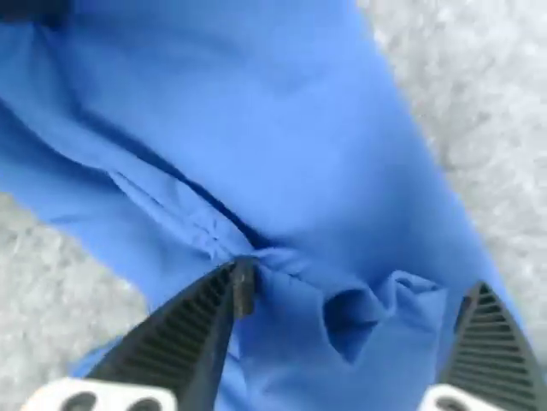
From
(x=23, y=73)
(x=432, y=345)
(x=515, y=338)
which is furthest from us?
(x=432, y=345)

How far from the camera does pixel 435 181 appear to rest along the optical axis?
17.2cm

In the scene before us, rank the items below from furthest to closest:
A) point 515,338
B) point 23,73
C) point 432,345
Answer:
1. point 432,345
2. point 23,73
3. point 515,338

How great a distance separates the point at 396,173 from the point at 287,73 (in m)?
0.06

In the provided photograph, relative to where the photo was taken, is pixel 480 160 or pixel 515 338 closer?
pixel 515 338

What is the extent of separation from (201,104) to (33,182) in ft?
0.21

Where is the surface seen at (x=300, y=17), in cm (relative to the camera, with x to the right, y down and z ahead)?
(0.7, -7.4, 15.1)

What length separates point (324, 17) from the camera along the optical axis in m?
0.15

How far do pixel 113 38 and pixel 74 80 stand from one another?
2.0cm

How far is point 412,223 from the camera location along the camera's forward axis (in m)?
0.17

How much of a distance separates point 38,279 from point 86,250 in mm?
20

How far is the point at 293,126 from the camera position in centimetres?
15.5

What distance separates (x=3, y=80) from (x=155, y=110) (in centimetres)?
4.8

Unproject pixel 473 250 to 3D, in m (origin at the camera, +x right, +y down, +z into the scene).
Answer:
(0.088, 0.020, 0.177)

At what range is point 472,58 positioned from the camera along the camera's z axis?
0.17m

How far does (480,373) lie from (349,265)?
0.259 feet

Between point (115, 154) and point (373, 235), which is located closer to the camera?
point (115, 154)

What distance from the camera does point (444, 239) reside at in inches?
6.77

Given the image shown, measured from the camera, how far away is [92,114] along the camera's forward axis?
135mm

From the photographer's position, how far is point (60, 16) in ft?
0.44

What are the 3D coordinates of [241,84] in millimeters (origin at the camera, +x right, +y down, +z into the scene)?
(-16, -47, 149)

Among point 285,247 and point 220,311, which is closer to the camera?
point 220,311

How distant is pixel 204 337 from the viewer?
93 millimetres
